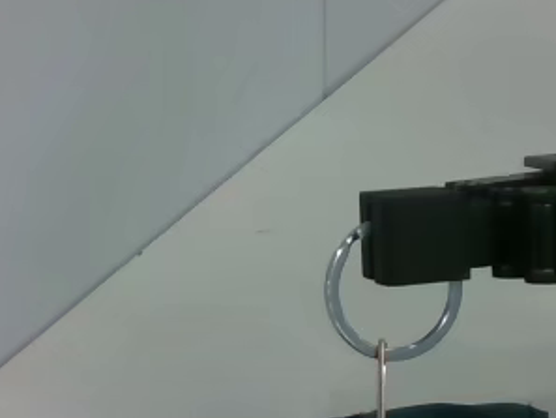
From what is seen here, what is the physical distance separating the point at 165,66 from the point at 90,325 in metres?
0.124

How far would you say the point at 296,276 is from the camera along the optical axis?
550 millimetres

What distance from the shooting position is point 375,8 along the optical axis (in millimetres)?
681

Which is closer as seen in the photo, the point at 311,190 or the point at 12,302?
the point at 12,302

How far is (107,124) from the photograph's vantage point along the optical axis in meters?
0.507

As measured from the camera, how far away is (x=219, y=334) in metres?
0.519

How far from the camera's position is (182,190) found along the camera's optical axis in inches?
22.75

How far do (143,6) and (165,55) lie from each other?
33 millimetres

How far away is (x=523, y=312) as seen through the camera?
0.528m

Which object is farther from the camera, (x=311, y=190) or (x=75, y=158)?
(x=311, y=190)

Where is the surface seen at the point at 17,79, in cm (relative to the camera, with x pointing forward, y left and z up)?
(44.7, 10.1, 5.0)

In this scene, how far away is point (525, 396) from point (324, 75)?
24.6 cm

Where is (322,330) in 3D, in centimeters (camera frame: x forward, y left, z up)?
(52.0, -2.1, -5.6)

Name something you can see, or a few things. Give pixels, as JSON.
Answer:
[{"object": "zipper ring", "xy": [392, 300]}]

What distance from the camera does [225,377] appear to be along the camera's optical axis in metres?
0.498

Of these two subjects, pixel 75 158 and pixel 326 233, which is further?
pixel 326 233

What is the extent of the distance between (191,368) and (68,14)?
0.161 m

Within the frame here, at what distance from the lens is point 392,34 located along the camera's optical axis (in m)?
0.713
